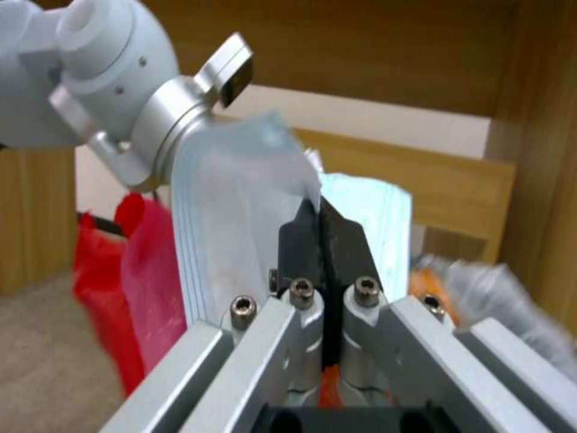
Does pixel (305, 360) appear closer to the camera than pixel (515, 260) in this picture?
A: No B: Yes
B
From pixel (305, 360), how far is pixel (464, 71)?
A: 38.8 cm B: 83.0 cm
B
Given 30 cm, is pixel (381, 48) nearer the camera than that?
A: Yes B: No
B
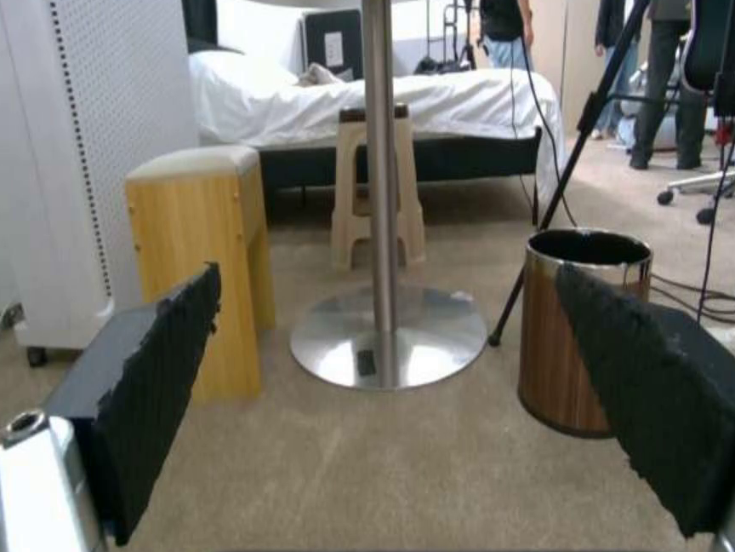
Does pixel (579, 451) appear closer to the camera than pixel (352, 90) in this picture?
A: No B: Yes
B
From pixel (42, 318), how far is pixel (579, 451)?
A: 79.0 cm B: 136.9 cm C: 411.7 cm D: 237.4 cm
B
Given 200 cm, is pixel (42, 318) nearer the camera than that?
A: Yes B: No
A
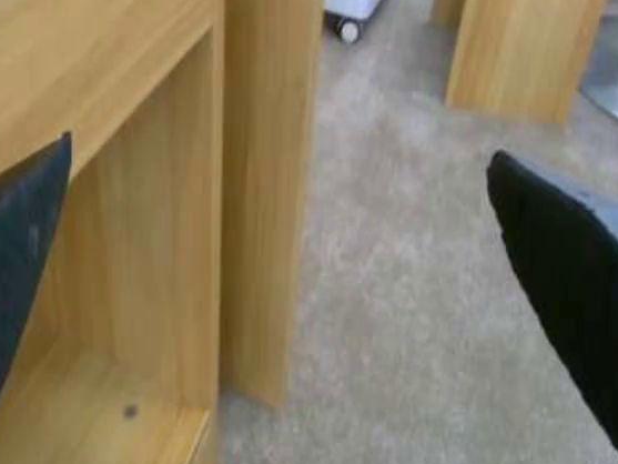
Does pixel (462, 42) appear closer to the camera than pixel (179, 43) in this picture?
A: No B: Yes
A
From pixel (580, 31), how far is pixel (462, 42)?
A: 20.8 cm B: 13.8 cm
A
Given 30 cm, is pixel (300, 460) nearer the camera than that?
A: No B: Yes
A
